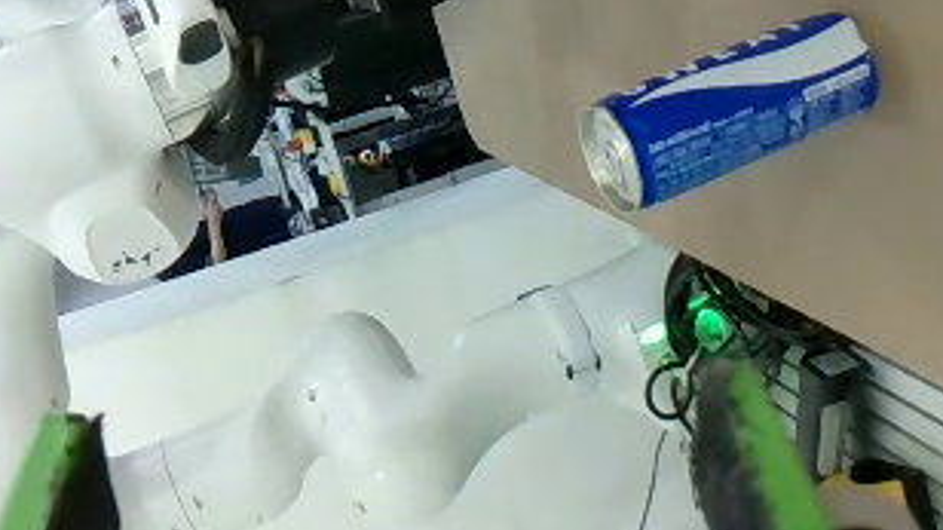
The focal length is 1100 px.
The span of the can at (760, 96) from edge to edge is 5 centimetres.
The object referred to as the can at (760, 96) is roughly 14 centimetres long.
